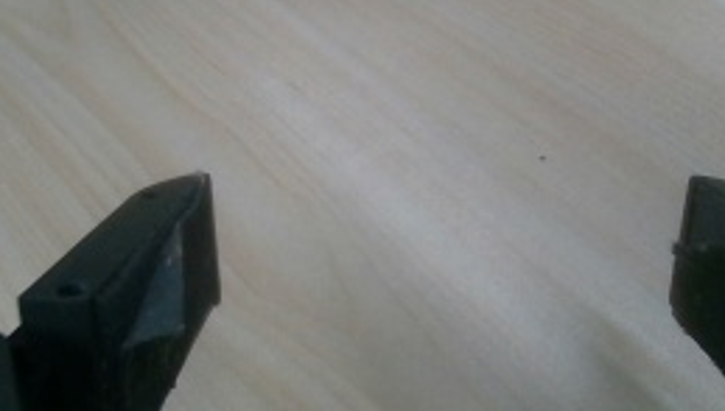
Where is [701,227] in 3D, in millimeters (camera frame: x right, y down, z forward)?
(51, 3, 89)

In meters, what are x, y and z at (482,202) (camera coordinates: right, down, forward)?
(0.028, -0.001, 0.143)

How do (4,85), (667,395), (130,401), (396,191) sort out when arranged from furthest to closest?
(4,85) > (396,191) > (667,395) > (130,401)

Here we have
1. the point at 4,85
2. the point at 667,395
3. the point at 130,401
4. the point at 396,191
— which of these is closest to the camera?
the point at 130,401

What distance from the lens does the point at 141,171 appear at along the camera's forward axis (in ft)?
0.525

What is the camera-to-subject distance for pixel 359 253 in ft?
0.464

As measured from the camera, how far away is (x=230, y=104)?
166mm

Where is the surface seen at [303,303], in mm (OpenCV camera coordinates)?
(-13, 22, 138)

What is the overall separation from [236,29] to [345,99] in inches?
1.72

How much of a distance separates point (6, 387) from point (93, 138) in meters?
0.121

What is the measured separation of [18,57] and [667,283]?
0.189m

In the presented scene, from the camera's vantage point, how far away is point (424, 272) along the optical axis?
5.41 inches

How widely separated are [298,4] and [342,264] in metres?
0.084

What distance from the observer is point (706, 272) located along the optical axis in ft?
0.286

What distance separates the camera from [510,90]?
0.155m

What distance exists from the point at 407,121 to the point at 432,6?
0.132 feet

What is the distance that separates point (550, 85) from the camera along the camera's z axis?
0.507 feet

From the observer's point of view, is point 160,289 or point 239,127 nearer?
point 160,289

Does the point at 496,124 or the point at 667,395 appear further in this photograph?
the point at 496,124

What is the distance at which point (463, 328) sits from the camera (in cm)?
13.1

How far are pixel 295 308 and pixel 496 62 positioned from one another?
82mm

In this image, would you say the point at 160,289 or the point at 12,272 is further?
the point at 12,272

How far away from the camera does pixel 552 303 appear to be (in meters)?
0.130
